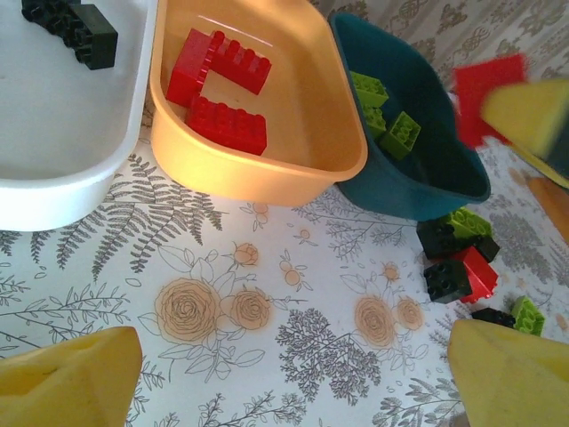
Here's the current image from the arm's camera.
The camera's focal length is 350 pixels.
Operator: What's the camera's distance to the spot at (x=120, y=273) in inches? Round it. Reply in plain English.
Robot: I'd estimate 8 inches.
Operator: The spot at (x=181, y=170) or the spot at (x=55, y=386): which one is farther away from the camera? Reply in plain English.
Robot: The spot at (x=181, y=170).
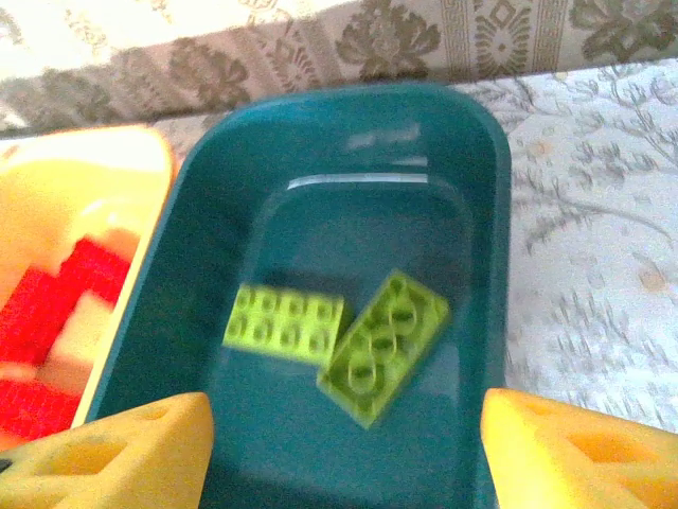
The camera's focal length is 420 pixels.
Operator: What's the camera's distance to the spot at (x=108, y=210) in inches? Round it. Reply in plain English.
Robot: I'd estimate 12 inches.
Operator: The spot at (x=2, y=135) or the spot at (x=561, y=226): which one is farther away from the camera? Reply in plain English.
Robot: The spot at (x=2, y=135).
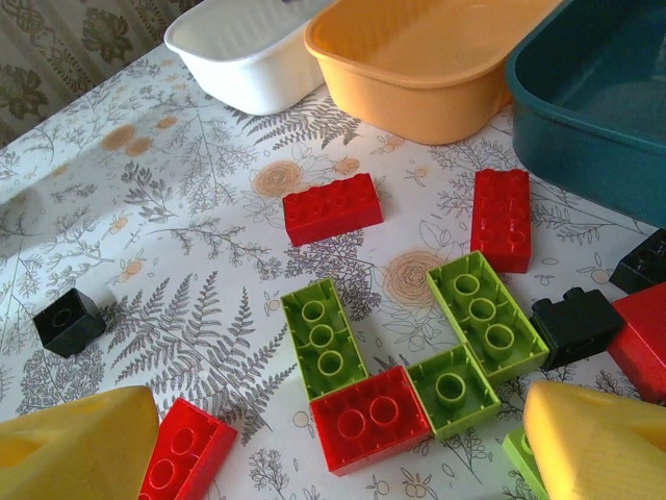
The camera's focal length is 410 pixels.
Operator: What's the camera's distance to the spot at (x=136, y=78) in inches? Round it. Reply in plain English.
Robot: I'd estimate 20 inches.
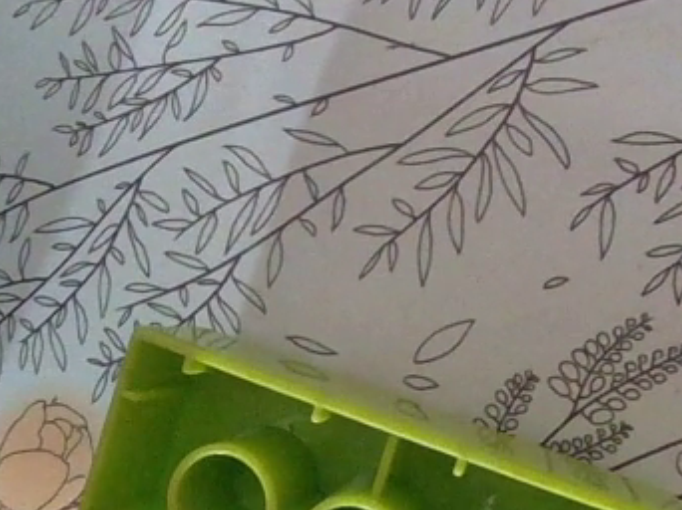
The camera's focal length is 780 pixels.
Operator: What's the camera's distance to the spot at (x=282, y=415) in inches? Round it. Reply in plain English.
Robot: I'd estimate 4 inches.
